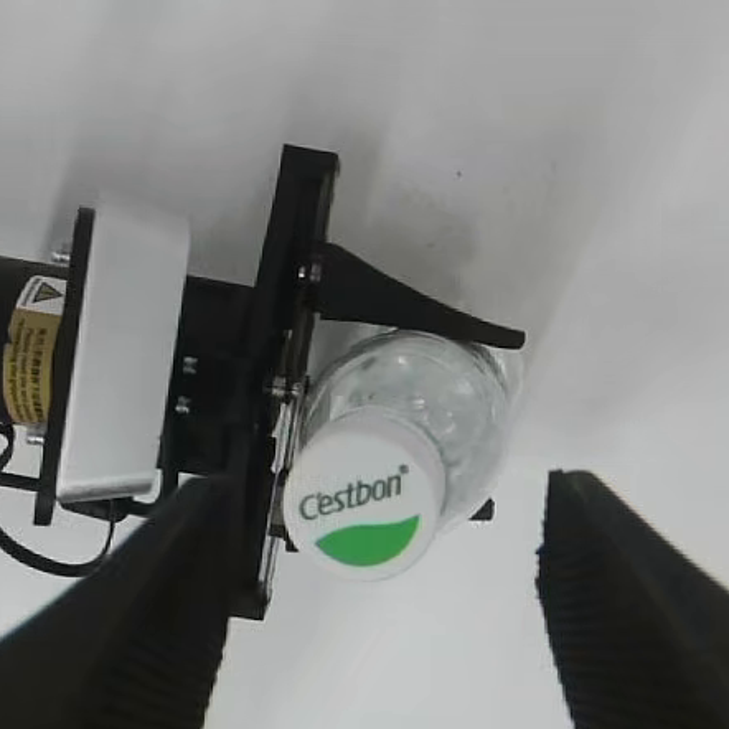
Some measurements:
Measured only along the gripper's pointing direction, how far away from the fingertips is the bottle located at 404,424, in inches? Roughly 1.8 in ahead of the tips.
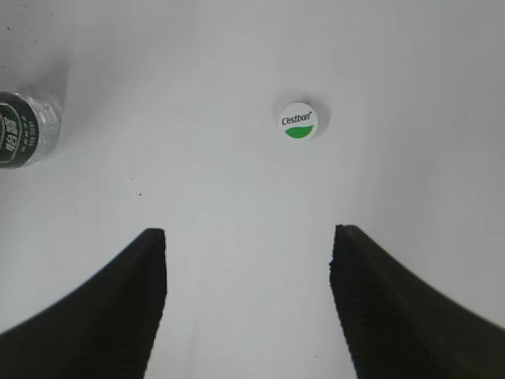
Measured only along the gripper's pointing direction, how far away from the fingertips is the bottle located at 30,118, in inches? Roughly 7.0 in ahead of the tips.
